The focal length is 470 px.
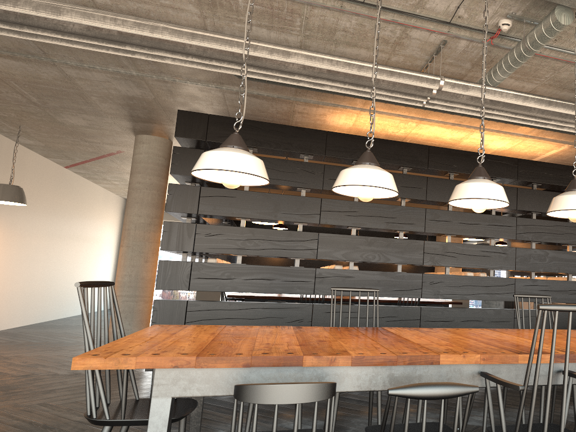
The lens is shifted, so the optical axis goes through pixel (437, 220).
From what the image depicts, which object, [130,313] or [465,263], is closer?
[465,263]

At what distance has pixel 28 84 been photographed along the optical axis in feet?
17.2

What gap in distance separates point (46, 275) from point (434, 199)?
855cm

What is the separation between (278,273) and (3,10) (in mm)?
2949

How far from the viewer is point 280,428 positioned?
11.1 feet

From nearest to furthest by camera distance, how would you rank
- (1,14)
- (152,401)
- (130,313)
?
(152,401), (1,14), (130,313)

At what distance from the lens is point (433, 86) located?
388 centimetres

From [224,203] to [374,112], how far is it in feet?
9.73

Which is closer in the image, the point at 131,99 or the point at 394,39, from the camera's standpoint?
the point at 394,39

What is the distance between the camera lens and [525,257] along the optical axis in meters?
5.94

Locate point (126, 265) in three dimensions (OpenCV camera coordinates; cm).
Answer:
(-445, 64, 672)

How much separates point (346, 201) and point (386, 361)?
3.56m

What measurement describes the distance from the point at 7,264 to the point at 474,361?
9.35m

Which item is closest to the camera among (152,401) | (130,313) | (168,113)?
(152,401)

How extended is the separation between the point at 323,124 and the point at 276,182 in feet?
4.68

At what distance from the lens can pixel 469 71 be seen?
444cm

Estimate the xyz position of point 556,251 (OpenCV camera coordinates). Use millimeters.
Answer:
(1560, 397, 6096)

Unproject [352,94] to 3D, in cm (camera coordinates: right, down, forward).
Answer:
(-74, -112, 415)

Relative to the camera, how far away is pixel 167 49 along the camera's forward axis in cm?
343

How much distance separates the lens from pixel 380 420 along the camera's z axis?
299cm

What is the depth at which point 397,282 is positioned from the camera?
5.36 metres

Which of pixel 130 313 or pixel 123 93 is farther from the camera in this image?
pixel 130 313

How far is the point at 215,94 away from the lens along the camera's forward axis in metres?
5.31
